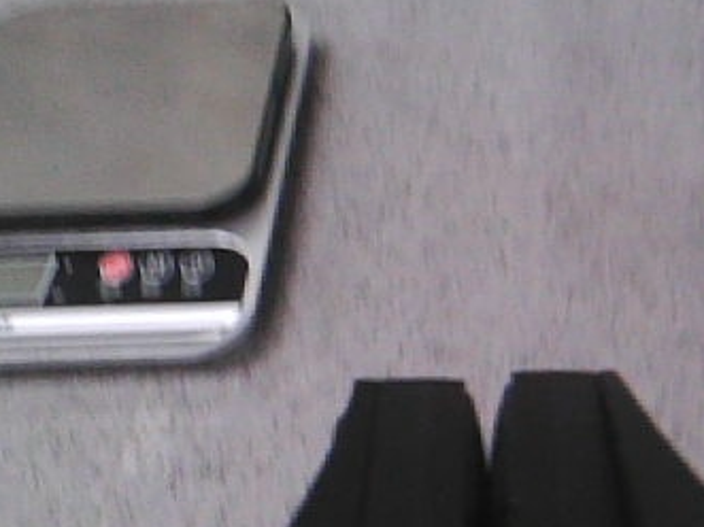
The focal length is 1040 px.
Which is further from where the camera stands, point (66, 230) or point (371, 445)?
point (66, 230)

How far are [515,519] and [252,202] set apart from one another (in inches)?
12.86

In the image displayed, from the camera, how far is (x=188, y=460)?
0.360 m

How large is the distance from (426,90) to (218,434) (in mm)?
193

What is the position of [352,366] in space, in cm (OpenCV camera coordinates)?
(0.0, 3.6, 37.5)

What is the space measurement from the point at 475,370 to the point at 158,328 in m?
0.110

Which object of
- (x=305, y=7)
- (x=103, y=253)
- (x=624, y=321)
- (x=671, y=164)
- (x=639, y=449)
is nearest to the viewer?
(x=639, y=449)

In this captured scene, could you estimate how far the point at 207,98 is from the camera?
0.432 metres

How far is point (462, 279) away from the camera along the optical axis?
1.299 ft

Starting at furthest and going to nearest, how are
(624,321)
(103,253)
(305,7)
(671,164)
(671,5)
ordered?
1. (305,7)
2. (671,5)
3. (671,164)
4. (103,253)
5. (624,321)

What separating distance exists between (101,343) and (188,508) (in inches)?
2.62

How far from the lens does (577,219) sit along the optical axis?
409 millimetres

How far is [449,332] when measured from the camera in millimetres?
379

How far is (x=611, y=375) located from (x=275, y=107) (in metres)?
0.338

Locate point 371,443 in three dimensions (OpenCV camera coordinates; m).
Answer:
(0.002, 0.016, 0.098)

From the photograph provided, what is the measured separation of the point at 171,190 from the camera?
398 millimetres

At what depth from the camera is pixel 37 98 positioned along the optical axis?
1.462 ft

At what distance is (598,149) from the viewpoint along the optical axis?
435 mm

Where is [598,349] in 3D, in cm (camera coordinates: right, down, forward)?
(8.7, 3.1, 36.6)

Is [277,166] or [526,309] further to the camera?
[277,166]

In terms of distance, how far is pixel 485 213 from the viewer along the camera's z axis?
16.45 inches

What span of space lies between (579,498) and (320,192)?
1.161 ft
